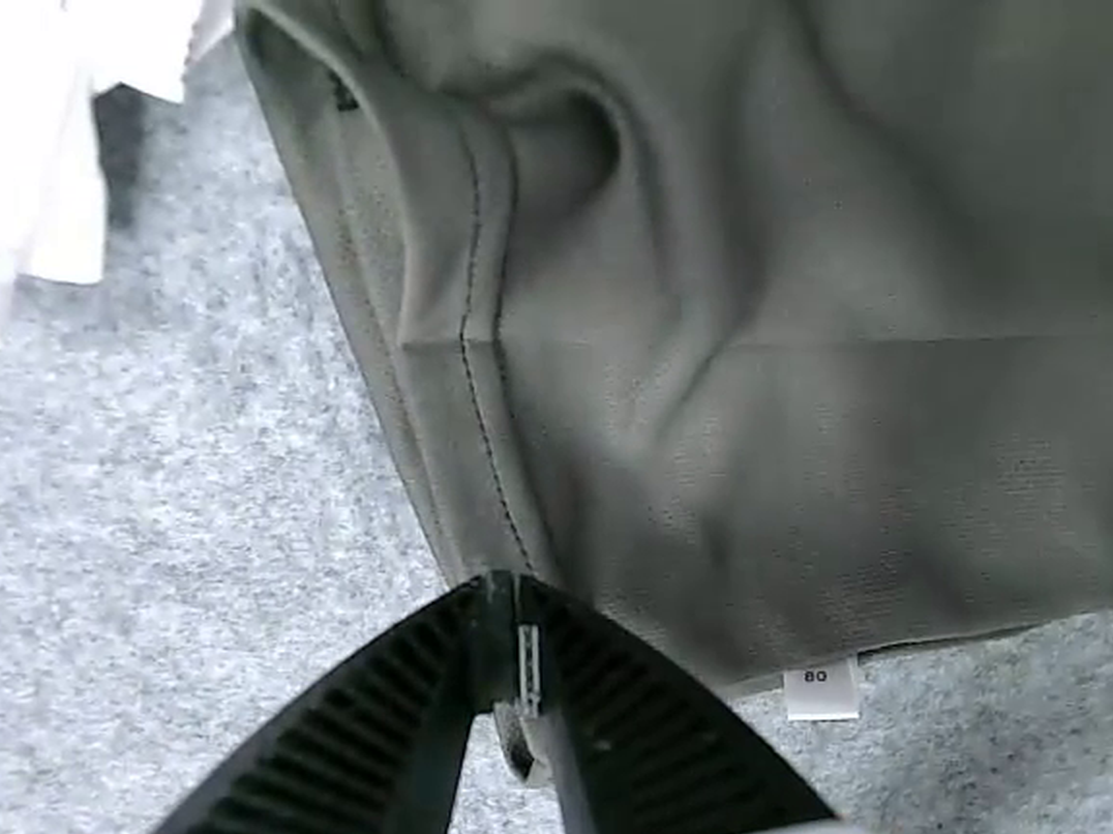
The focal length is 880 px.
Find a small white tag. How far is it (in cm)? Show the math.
Location: (821, 687)
Endpoints: (782, 688), (856, 688)
Size in the image = 856 − 782 = 74 px
True size ≈ 1.6 cm
Depth = focal length × true size ÷ size in the image = 880 × 1.6 ÷ 74 = 19.0 cm
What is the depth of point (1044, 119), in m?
0.151
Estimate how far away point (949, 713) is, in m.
0.226
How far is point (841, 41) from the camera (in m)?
0.144
